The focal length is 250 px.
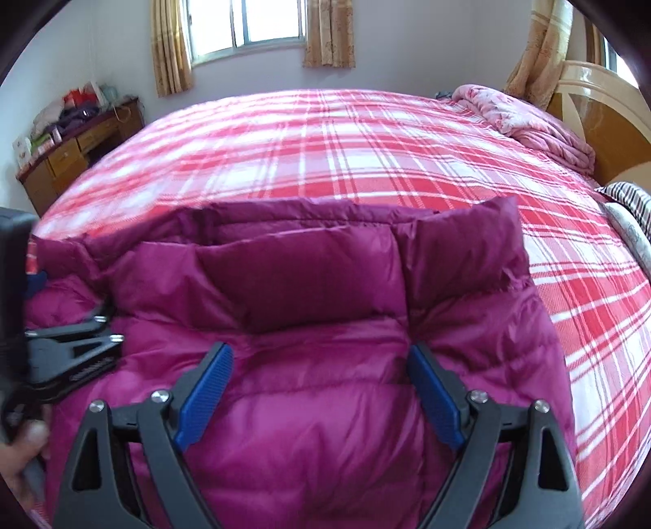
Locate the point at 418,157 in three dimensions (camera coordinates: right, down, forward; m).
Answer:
(0.138, -0.166, 0.295)

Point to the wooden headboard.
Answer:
(602, 134)

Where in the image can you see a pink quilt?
(529, 118)

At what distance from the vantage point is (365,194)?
228 millimetres

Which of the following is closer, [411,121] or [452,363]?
[452,363]

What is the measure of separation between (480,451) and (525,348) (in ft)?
0.206

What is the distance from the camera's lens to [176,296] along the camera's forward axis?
0.107 m

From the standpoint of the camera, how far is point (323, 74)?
1300 millimetres

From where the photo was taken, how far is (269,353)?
0.106 meters

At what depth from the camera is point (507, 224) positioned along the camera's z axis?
9.3 centimetres

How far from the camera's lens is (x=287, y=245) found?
0.103 metres

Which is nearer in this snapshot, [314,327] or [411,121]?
[314,327]

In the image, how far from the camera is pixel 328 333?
4.26 inches

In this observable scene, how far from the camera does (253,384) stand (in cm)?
9.4

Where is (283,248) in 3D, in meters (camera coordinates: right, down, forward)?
(-0.014, -0.013, 0.103)

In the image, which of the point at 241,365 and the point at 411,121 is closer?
the point at 241,365

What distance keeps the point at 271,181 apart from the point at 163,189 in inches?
6.14

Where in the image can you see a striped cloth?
(627, 195)

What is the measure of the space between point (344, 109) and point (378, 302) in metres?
0.585

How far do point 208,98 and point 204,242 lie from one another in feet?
6.562

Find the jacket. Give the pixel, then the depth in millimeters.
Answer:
[326, 407], 84 millimeters
